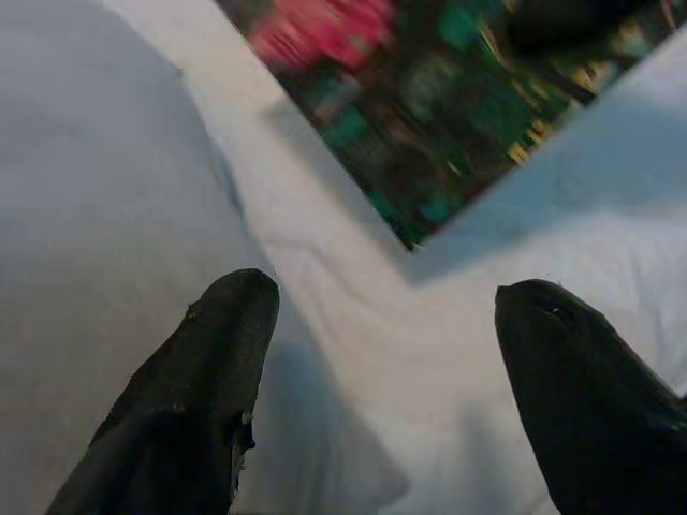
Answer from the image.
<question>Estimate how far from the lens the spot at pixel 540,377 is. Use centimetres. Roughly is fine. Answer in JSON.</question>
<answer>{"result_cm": 8}</answer>
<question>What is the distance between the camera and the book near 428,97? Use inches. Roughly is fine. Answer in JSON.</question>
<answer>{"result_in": 8}</answer>
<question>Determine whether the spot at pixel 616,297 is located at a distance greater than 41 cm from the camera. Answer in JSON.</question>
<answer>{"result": false}</answer>
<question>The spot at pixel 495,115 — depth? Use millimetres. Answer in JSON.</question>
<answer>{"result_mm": 181}</answer>
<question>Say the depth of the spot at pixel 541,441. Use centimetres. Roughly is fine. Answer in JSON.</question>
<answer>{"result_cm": 8}</answer>
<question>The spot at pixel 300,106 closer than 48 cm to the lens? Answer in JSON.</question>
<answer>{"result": true}</answer>
